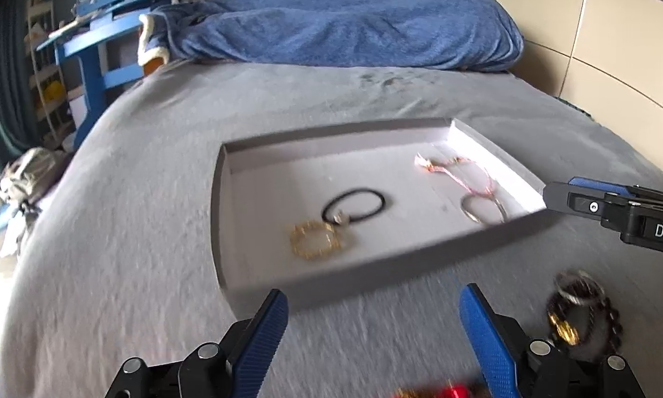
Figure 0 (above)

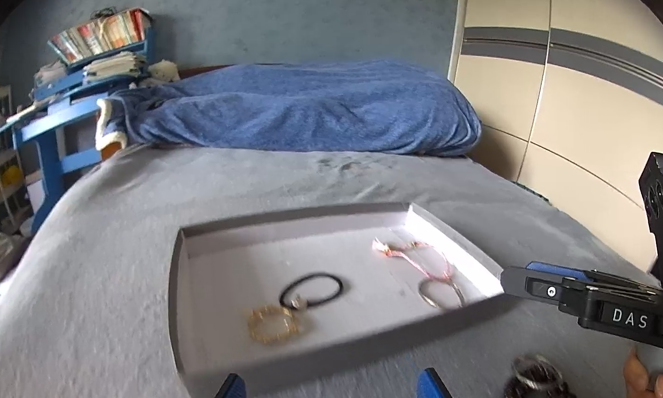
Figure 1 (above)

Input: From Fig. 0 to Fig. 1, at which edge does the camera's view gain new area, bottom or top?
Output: top
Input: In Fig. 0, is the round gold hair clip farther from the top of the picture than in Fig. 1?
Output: no
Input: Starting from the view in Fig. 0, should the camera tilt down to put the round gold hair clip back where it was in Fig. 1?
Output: no
